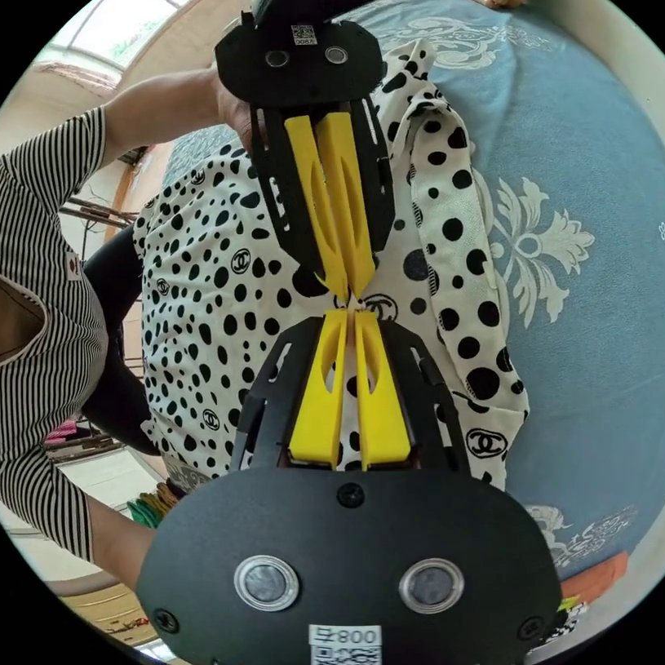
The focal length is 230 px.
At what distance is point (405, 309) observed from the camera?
0.175 metres

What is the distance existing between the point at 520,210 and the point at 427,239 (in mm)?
85

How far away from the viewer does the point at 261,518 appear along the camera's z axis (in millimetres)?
42

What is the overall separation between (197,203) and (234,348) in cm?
23.9

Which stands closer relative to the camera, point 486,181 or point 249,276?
point 486,181

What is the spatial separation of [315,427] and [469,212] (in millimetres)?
181

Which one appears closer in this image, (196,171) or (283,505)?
(283,505)

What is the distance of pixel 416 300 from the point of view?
171 millimetres

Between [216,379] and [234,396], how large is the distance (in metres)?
0.036

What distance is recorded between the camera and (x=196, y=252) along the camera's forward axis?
280 mm

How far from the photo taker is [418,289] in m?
0.170

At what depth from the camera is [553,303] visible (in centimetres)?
12.3

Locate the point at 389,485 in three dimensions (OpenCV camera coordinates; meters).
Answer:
(0.013, 0.037, 0.047)

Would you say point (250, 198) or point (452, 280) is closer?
point (452, 280)

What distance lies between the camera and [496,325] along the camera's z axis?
5.53 inches

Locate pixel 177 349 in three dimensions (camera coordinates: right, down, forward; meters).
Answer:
(-0.233, 0.028, 0.301)

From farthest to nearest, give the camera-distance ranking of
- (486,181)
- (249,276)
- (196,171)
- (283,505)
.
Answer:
(196,171) > (249,276) > (486,181) > (283,505)

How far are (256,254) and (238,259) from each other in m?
0.029

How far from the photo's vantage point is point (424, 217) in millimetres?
163

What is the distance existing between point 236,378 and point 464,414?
0.755 ft

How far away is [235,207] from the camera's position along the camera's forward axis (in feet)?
0.816

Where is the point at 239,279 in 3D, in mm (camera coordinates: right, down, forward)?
(-105, -59, 243)

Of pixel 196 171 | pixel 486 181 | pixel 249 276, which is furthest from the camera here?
pixel 196 171
